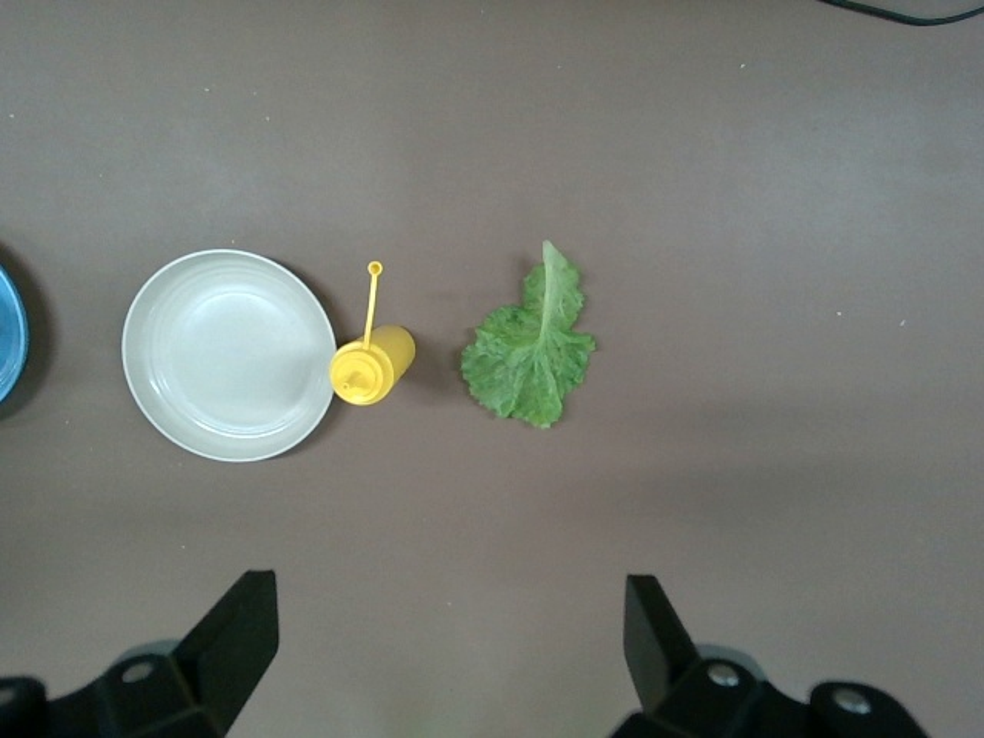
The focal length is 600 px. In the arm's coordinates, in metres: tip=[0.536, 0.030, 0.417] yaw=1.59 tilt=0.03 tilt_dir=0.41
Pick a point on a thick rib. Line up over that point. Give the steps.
Thick rib: pixel (545, 317)
Where the gripper would land: (475, 374)
Gap right in the image ≈ 0.064 m
Gap up in the image ≈ 0.053 m
Image right, in the arm's axes = (cos(yaw), sin(yaw)) = (cos(1.59), sin(1.59)) = (-0.019, 1.000)
Image up, in the arm's axes = (-sin(yaw), cos(yaw)) = (-1.000, -0.019)
Move = gap right × image right + gap up × image up = 0.064 × (-0.019, 1.000) + 0.053 × (-1.000, -0.019) = (-0.054, 0.063) m
New position = tip + move = (0.536, 0.030) + (-0.054, 0.063) = (0.482, 0.093) m
Distance to move = √((-0.054)² + 0.063²) = 0.083 m
Lined up before the move (within 0.02 m)? 0.083 ≥ 0.02, so no
